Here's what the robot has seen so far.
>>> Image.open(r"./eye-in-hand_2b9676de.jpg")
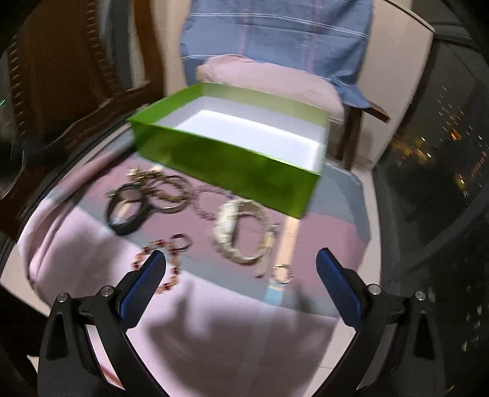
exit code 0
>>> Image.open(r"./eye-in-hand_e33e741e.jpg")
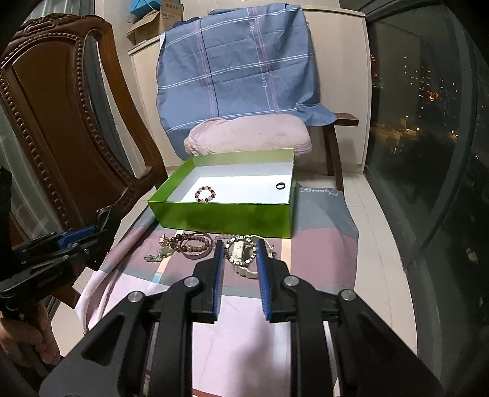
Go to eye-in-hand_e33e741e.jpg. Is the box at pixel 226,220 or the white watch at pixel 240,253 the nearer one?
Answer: The white watch
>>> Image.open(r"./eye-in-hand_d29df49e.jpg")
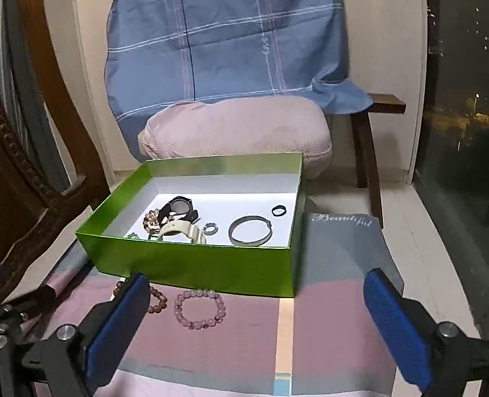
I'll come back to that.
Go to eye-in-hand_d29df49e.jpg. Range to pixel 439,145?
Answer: 89.7 centimeters
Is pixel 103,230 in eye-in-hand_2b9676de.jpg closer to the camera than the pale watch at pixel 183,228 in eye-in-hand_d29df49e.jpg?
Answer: Yep
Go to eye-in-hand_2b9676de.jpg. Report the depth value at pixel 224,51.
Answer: 72.1 centimeters
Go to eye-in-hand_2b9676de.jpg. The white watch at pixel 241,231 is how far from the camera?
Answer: 20.8 centimeters
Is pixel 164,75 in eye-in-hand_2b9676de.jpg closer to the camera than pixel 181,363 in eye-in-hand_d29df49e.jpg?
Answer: Nope
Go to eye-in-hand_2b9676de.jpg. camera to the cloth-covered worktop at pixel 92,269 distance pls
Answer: 15.3 centimeters
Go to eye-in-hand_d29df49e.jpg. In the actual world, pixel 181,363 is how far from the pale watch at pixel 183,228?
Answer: 14.9 centimeters
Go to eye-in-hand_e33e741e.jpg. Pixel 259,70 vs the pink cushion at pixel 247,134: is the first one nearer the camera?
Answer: Nope
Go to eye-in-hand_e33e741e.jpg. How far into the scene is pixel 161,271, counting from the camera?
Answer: 28.9 centimeters
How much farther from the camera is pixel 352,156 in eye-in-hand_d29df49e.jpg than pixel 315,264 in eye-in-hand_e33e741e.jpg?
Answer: 88.8 centimeters
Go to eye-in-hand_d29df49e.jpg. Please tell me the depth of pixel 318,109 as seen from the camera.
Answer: 63.0 centimeters
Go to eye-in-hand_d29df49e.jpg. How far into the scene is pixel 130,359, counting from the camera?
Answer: 23.2 centimeters
